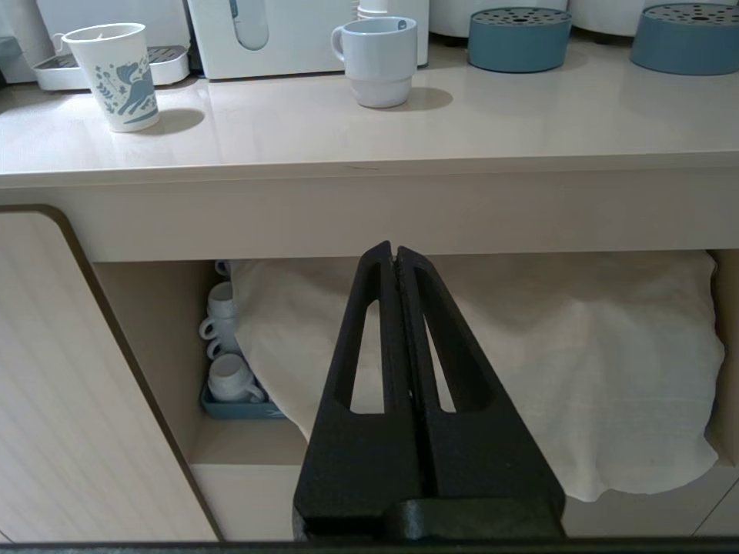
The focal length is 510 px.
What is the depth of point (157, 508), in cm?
83.0
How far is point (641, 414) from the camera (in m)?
0.724
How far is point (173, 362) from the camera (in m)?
0.734
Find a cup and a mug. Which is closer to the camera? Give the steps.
Cup: at (376, 43), depth: about 48.9 cm
Mug: at (232, 383), depth: about 80.6 cm
Depths: 48.9 < 80.6
Answer: cup
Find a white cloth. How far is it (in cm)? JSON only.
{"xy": [591, 322], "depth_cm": 69.1}
